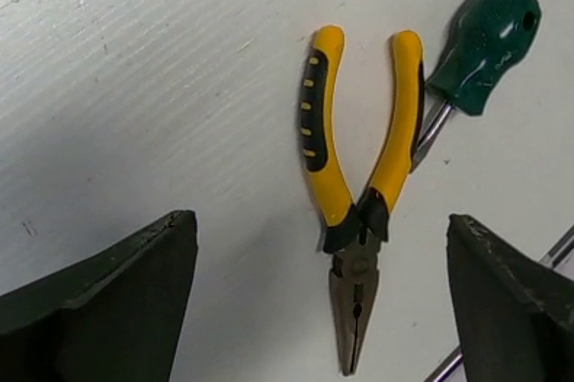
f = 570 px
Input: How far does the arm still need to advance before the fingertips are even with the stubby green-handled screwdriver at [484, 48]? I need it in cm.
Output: 11.6
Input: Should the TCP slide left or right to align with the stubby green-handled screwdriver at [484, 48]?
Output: right
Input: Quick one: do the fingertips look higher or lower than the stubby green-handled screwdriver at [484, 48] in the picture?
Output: lower
